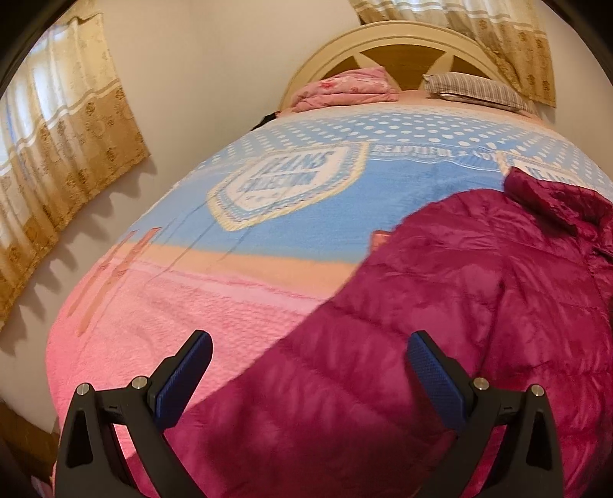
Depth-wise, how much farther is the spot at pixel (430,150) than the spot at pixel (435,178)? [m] 0.083
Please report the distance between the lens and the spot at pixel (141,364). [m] 0.188
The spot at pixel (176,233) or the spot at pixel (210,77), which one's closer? spot at pixel (176,233)
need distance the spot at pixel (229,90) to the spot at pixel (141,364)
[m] 2.117
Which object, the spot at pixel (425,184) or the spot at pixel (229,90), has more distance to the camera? spot at pixel (229,90)
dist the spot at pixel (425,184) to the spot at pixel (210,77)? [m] 1.993
